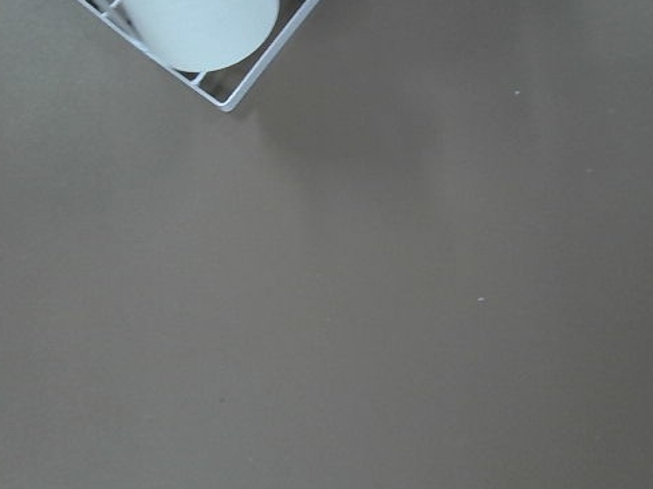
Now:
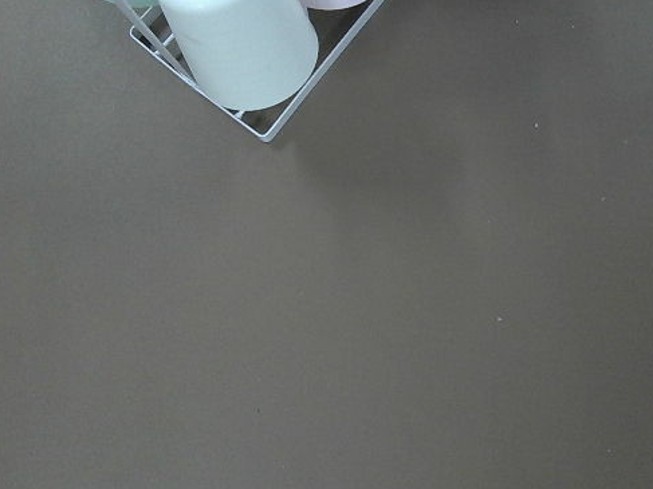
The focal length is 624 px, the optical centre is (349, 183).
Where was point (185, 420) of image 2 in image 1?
[138, 413]
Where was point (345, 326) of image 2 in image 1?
[311, 309]
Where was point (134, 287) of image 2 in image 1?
[82, 270]
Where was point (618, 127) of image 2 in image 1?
[602, 95]
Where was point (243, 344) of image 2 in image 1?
[201, 331]
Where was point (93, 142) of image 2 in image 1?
[35, 114]
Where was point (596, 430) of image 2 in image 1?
[579, 417]
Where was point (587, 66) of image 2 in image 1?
[570, 29]
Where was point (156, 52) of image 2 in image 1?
[104, 15]
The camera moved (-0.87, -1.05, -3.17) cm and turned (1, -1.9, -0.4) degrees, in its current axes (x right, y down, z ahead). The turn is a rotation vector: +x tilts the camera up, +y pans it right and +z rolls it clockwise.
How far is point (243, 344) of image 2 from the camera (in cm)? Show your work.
Match in image 1: (201, 331)
Lens distortion: small
Corrected for the turn = (201, 331) rotated by (-1, 1.9, 0.4) degrees = (221, 340)
Shift in x = 221 - 243 = -22 px
Pixels from centre = 221 - 349 = -128 px
Depth = (focal length × move right - pixels from centre × move ahead) / shift = (624 × (-0.87) - (-128) × (-3.17)) / (-22) = (-542.88 - 405.76) / (-22) = -948.64 / (-22) = 43.1 cm
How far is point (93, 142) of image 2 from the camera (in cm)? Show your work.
Match in image 1: (35, 114)
Lens distortion: small
Corrected for the turn = (35, 114) rotated by (-1, 1.9, 0.4) degrees = (61, 124)
Shift in x = 61 - 93 = -32 px
Pixels from centre = 61 - 349 = -288 px
Depth = (focal length × move right - pixels from centre × move ahead) / shift = (624 × (-0.87) - (-288) × (-3.17)) / (-32) = (-542.88 - 912.96) / (-32) = -1455.84 / (-32) = 45.5 cm
